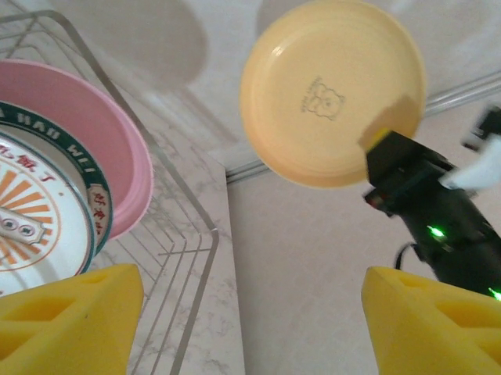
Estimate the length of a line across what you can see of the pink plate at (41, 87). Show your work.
True size ≈ 17.0 cm
Opposite edges: (27, 61), (145, 209)
Size in pixels = sqrt((145 - 27)^2 + (209 - 61)^2) = 189 px
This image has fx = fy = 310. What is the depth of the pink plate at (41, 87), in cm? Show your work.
Depth = focal length * true size / size in pixels = 310 * 17.0 / 189 = 27.9 cm
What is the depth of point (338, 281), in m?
0.725
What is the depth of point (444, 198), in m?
0.254
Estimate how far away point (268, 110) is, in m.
0.375
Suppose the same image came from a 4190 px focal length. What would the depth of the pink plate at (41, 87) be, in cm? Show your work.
Depth = focal length * true size / size in pixels = 4190 * 17.0 / 189 = 376.9 cm
